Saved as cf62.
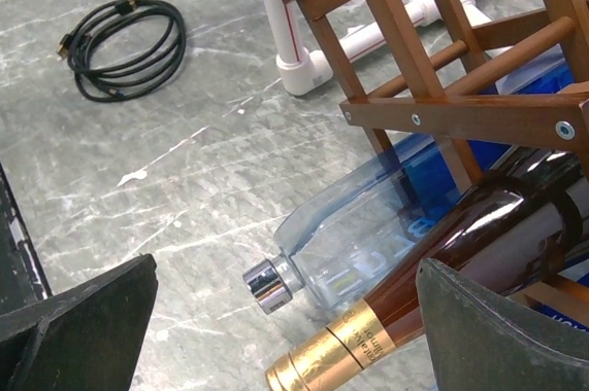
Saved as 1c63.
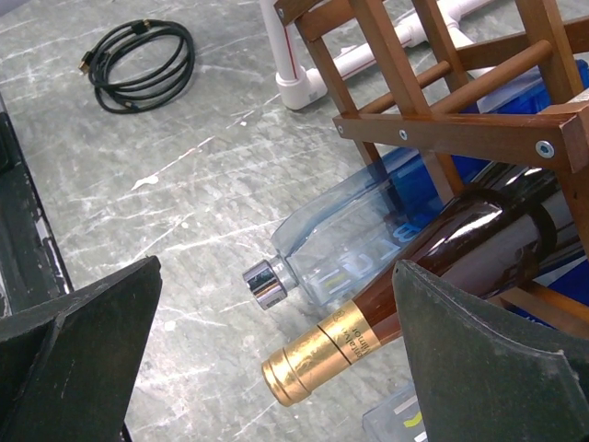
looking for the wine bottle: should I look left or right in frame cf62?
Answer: Right.
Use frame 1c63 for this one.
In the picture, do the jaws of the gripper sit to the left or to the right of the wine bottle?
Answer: Left.
